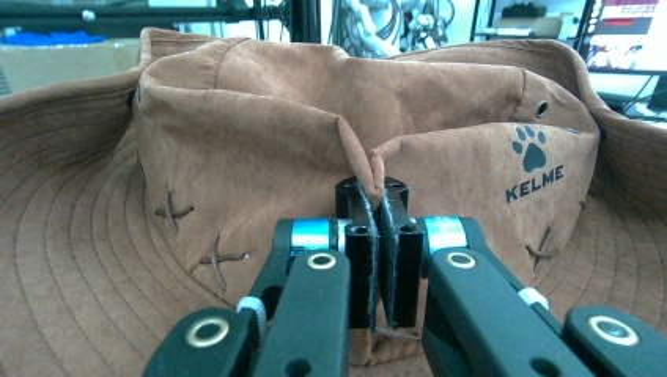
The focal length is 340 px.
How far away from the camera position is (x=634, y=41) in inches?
46.77

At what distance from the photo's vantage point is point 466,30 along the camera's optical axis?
2953mm

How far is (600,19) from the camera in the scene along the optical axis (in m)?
1.218

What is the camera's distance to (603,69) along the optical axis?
4.142 ft

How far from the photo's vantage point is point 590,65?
4.196 ft

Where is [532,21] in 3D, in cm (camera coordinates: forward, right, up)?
(252.7, 148.4, 124.6)

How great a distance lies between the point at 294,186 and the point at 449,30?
11.145ft

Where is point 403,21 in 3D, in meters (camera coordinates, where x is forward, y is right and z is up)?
(2.813, 0.580, 1.381)

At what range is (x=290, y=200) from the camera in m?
0.157

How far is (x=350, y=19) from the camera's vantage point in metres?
2.495

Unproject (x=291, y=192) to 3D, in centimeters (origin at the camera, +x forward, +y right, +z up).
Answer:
(15.9, -1.9, -0.2)

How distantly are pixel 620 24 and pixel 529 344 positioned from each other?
1621 millimetres

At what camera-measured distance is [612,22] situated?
120.2 cm

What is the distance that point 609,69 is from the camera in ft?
4.111
